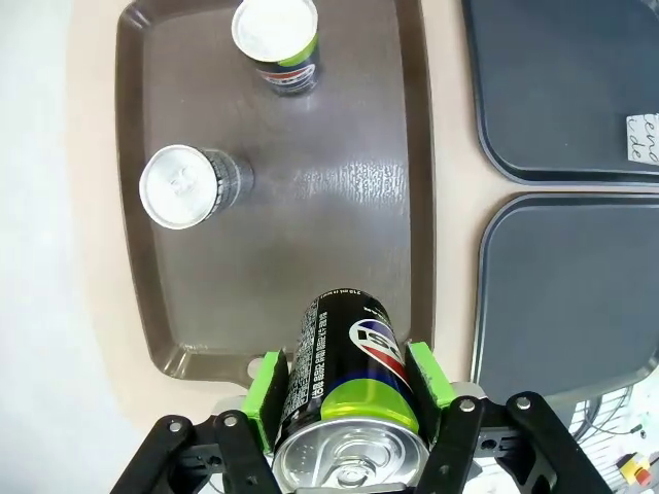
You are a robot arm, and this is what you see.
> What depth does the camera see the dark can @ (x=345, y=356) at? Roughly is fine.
5 inches
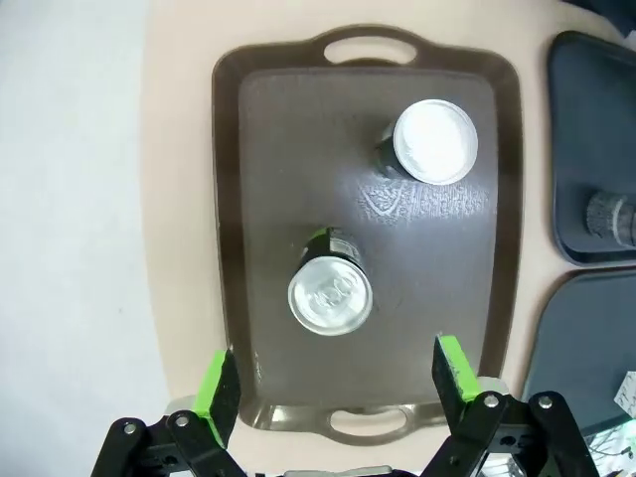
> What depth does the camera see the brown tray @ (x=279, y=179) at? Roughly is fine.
13 inches
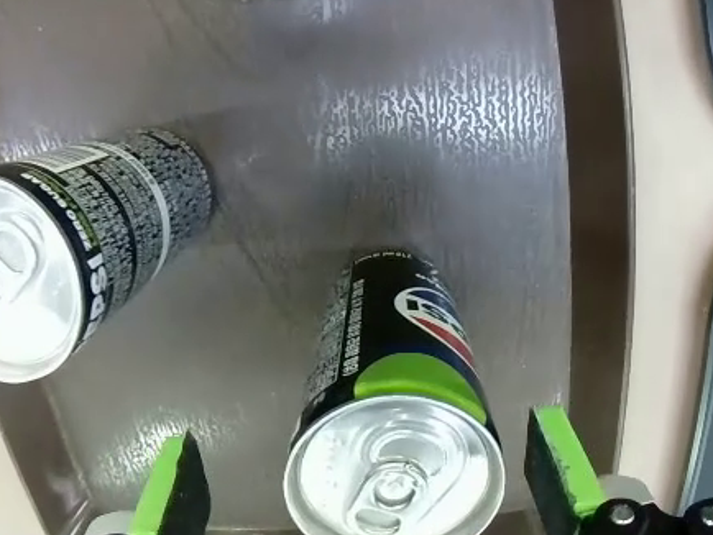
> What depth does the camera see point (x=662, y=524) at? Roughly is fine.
4 inches
